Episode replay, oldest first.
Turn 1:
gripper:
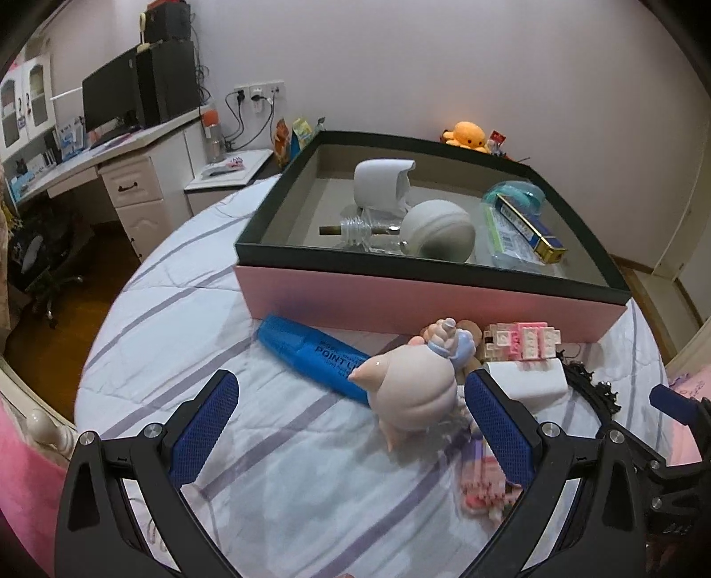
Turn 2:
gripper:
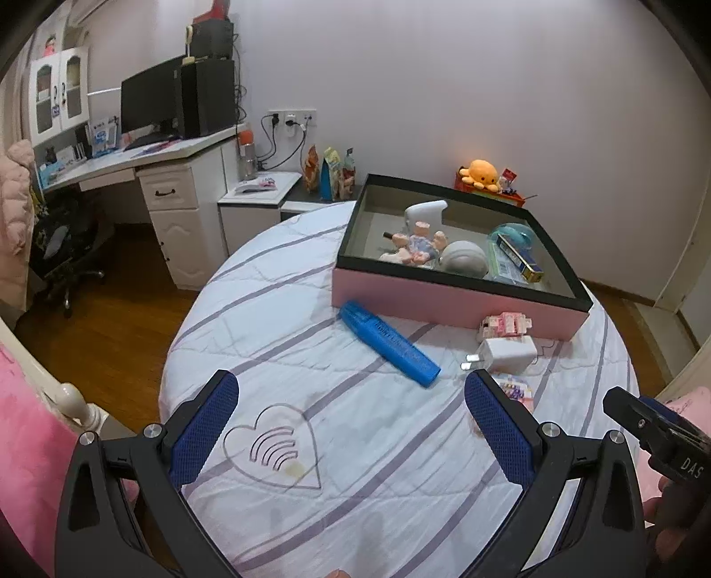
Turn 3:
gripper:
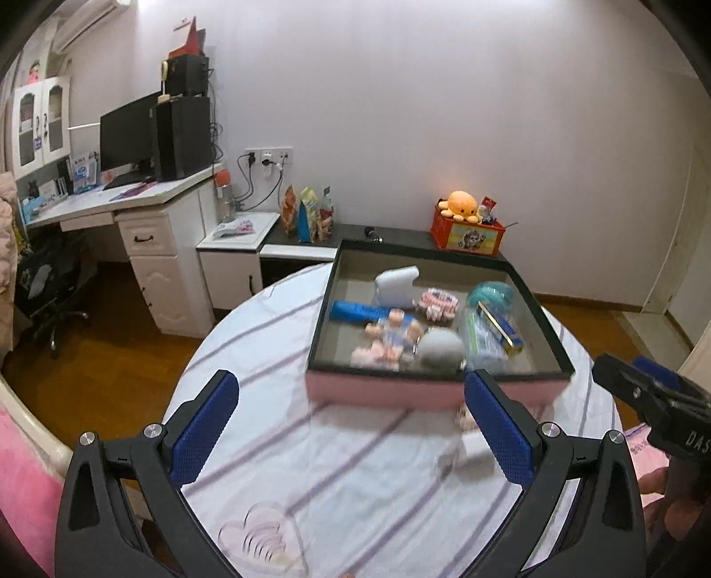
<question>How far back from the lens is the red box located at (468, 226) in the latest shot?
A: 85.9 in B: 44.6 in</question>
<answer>B</answer>
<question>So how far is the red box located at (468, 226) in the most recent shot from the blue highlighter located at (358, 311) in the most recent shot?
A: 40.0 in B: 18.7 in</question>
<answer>A</answer>
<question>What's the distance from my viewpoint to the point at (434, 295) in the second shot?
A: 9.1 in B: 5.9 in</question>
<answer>A</answer>
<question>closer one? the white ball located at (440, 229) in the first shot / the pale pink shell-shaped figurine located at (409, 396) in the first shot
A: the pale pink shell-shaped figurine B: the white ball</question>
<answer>A</answer>
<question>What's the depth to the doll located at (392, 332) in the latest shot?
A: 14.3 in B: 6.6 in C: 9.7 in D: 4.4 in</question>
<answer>C</answer>
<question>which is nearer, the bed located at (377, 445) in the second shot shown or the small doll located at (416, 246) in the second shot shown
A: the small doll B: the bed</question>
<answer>B</answer>
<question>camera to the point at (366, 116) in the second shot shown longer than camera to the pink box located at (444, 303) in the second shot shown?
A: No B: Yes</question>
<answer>B</answer>
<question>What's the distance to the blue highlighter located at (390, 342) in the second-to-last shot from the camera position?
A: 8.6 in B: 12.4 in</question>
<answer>A</answer>
